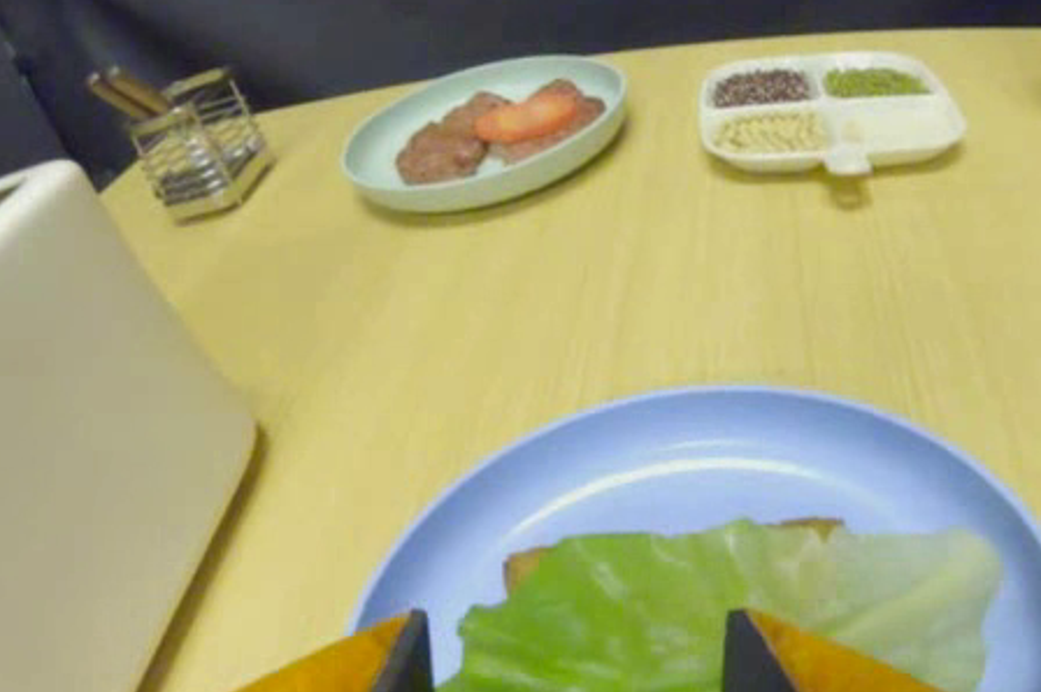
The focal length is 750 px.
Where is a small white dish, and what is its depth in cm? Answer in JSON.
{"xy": [510, 77], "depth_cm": 58.0}
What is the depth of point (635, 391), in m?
0.293
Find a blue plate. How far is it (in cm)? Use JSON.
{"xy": [675, 460], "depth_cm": 24.6}
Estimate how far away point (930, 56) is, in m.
0.534
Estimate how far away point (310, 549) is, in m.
0.250
